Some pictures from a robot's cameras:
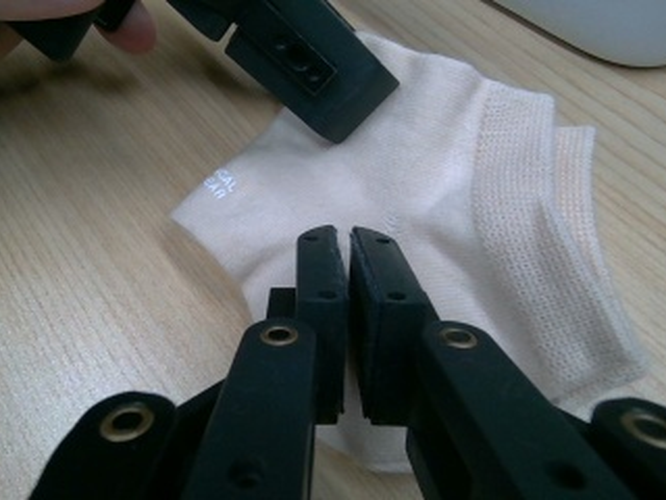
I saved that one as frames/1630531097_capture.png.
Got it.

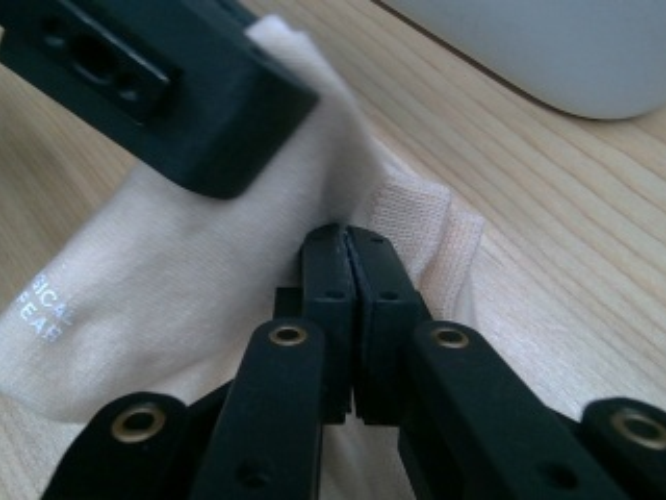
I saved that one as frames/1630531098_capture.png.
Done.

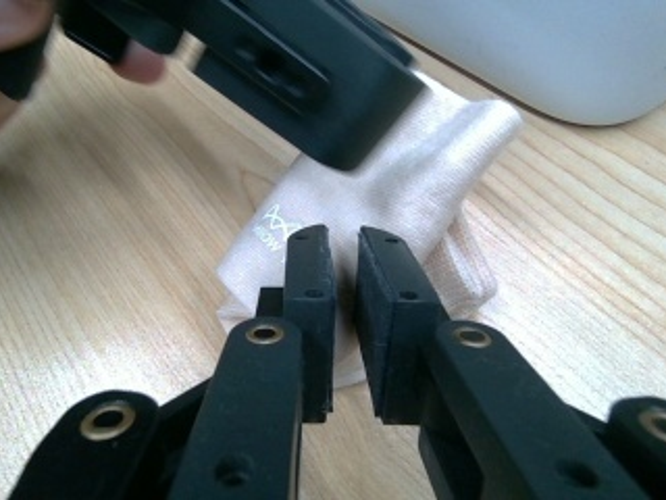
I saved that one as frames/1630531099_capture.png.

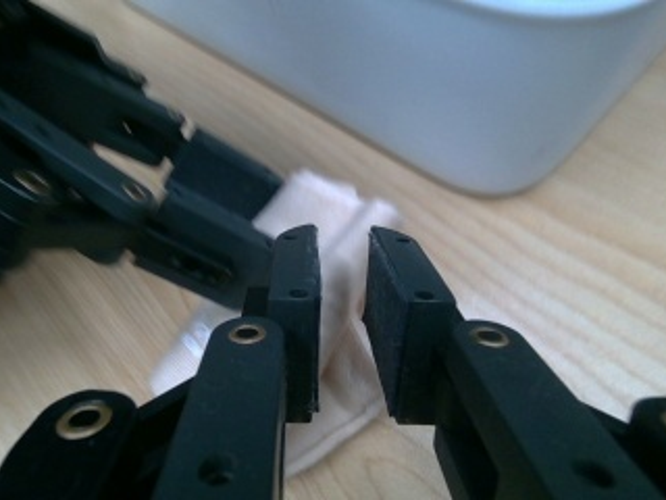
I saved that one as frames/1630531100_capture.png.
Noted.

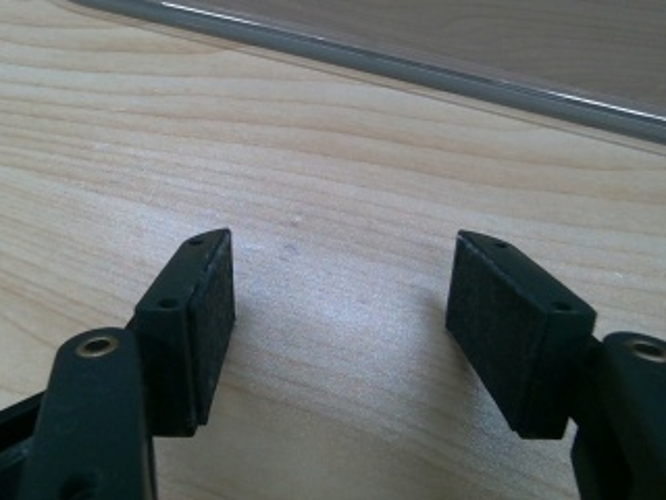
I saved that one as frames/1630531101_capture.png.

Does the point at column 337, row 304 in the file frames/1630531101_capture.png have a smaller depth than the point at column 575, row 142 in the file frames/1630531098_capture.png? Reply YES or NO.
YES
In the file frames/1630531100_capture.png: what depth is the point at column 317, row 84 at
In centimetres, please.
19.0 cm
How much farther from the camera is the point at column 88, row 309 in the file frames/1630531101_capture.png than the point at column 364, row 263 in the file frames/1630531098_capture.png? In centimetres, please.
2.1 cm
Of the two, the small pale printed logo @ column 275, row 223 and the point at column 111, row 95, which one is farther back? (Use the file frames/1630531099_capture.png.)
the point at column 111, row 95
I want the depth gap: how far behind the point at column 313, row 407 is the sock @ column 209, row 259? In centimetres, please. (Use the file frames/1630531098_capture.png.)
3.0 cm
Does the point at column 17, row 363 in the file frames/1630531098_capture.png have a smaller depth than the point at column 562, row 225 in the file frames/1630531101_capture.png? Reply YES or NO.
YES
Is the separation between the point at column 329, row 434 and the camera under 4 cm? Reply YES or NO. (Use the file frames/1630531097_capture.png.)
NO
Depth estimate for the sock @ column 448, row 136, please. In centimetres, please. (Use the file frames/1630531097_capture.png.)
10.4 cm
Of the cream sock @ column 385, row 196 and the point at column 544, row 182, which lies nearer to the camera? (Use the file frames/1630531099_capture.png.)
the cream sock @ column 385, row 196
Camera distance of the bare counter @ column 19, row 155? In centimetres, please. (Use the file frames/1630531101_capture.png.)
12.7 cm
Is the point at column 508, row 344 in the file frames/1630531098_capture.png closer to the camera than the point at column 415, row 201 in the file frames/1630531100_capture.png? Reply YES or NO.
YES
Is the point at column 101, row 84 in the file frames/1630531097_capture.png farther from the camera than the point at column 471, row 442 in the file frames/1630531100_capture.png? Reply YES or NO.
YES
